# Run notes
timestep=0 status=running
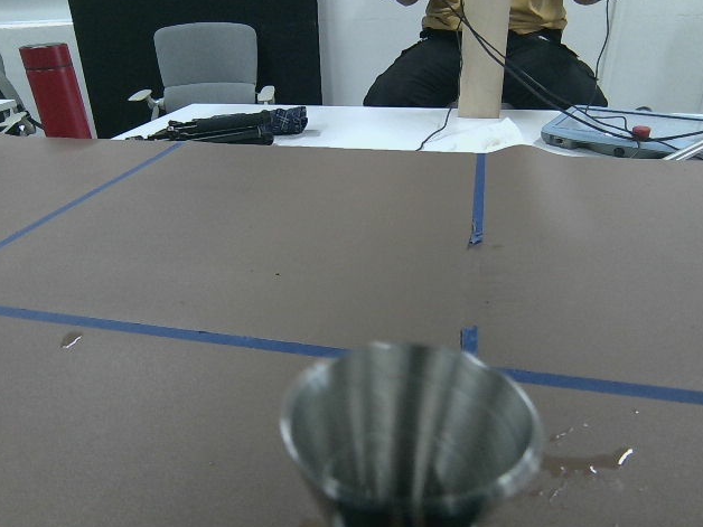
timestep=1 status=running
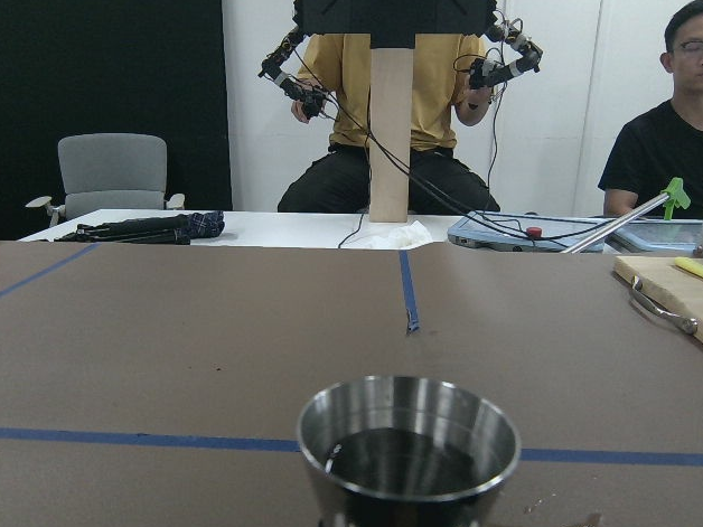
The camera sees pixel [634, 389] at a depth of 13.7 inches.
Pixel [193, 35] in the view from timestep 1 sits 84.2 inches from the camera.
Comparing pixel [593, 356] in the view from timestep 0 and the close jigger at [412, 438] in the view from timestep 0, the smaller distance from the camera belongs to the close jigger at [412, 438] in the view from timestep 0.
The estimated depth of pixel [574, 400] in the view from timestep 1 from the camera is 13.3 inches.
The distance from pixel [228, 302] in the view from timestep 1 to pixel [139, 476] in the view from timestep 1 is 9.5 inches.
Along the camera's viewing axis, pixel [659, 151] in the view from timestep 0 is 33.9 inches out.
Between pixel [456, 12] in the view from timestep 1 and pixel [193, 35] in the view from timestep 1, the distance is 55.0 inches.
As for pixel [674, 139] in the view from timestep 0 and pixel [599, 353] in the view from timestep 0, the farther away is pixel [674, 139] in the view from timestep 0.
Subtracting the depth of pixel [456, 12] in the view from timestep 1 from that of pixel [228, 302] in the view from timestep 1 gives -24.6 inches.
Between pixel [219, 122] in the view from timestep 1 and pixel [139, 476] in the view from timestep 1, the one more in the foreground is pixel [139, 476] in the view from timestep 1.
